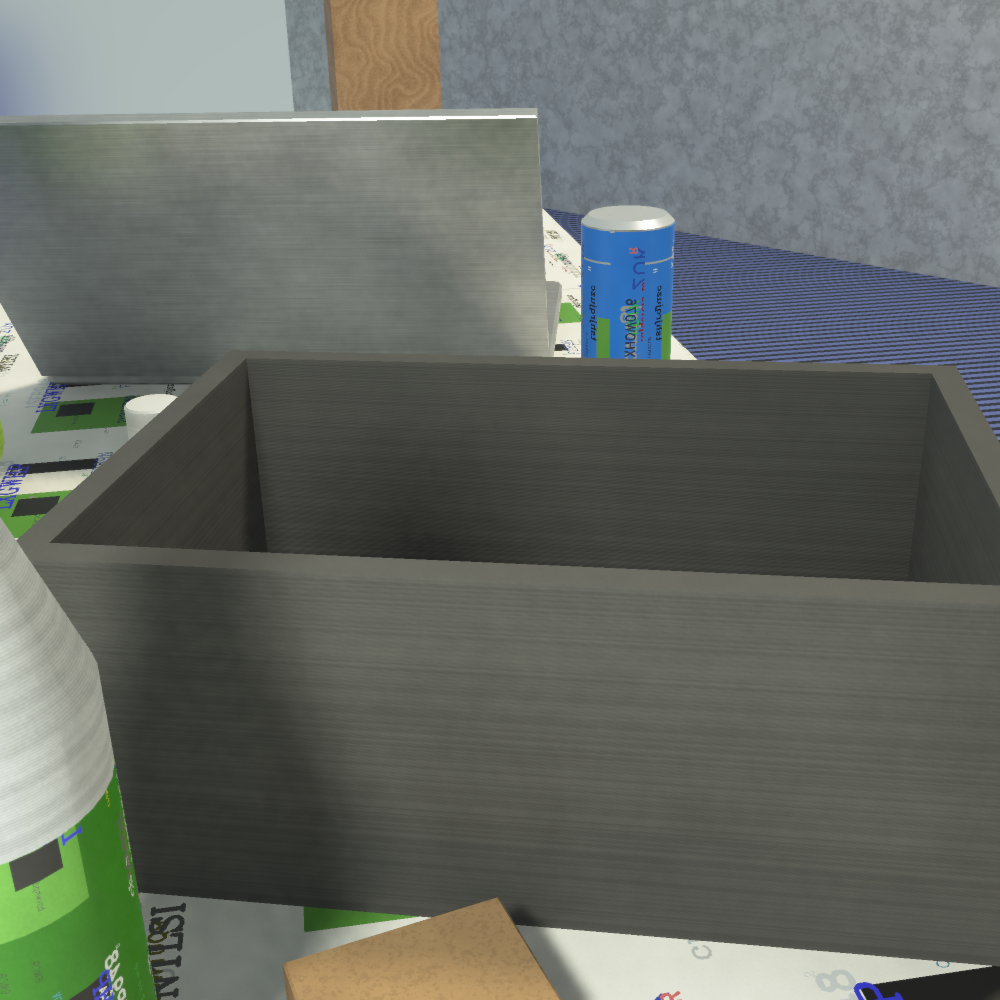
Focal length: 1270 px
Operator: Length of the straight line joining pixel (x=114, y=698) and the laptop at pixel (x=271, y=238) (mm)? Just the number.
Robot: 439
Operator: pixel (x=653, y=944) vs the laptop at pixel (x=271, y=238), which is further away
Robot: laptop at pixel (x=271, y=238)
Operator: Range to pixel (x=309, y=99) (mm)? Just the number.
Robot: 5630
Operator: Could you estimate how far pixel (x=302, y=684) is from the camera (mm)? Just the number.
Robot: 370
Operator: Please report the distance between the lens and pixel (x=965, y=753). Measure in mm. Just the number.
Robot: 347
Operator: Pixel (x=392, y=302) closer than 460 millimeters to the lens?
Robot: Nope
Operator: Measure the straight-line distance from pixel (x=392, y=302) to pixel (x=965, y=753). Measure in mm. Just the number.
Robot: 534
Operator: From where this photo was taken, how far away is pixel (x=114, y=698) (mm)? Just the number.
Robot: 382
